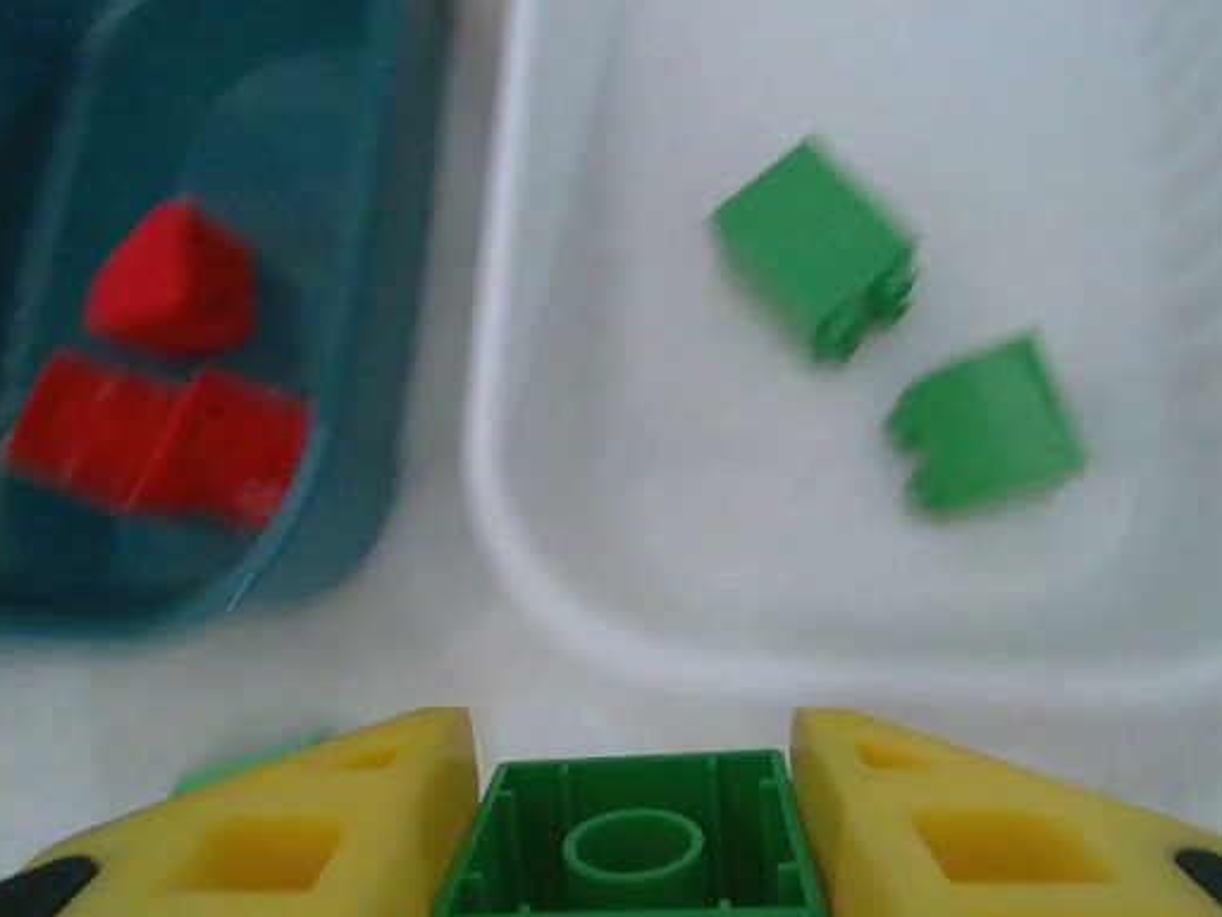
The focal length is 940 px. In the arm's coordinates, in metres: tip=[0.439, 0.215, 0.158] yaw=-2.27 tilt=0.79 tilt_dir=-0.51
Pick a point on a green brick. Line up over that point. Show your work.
Green brick: pixel (626, 856)
Where the gripper would land: (629, 758)
Error right in the image ≈ 0.001 m
Error up in the image ≈ -0.008 m
Image right, in the arm's axes = (cos(yaw), sin(yaw)) = (cos(-2.27), sin(-2.27)) = (-0.644, -0.765)
Image up, in the arm's axes = (-sin(yaw), cos(yaw)) = (0.765, -0.644)
Move = error right × image right + error up × image up = 0.001 × (-0.644, -0.765) + (-0.008) × (0.765, -0.644) = (-0.007, 0.004) m
New position = tip + move = (0.439, 0.215) + (-0.007, 0.004) = (0.432, 0.219) m
Length of the move = √((-0.007)² + 0.004²) = 0.008 m
Lined up before the move (within 0.02 m)? 0.008 < 0.02, so yes
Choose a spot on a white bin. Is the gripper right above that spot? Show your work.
White bin: pixel (495, 378)
Where the gripper would land: (629, 758)
Error right in the image ≈ -0.040 m
Error up in the image ≈ 0.069 m
Image right, in the arm's axes = (cos(yaw), sin(yaw)) = (cos(-2.27), sin(-2.27)) = (-0.644, -0.765)
Image up, in the arm's axes = (-sin(yaw), cos(yaw)) = (0.765, -0.644)
Move = error right × image right + error up × image up = -0.040 × (-0.644, -0.765) + 0.069 × (0.765, -0.644) = (0.079, -0.014) m
New position = tip + move = (0.439, 0.215) + (0.079, -0.014) = (0.518, 0.201) m
Length of the move = √(0.079² + (-0.014)²) = 0.080 m
Lined up (within 0.02 m)? 0.080 ≥ 0.02, so no
